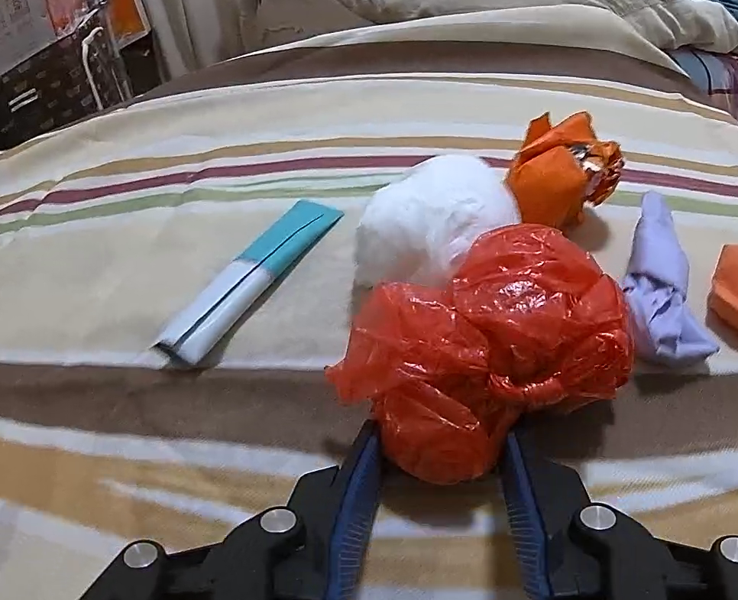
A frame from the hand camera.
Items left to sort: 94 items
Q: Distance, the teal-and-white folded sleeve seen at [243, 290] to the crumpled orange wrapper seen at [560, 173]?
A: 0.119 m
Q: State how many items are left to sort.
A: There are 94 items left to sort.
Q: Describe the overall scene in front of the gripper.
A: Several small items, some crumpled or folded, lie on a striped fabric surface in cream, brown, maroon and green. A bunched red item sits right by the dark gripper jaws, with a fluffy white wad, orange and lilac crumpled pieces and a flat teal-and-white strip around it. Some bags or packages are partly visible in the upper left background.
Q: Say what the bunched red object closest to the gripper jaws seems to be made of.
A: It seems to be made of thin, shiny plastic film.
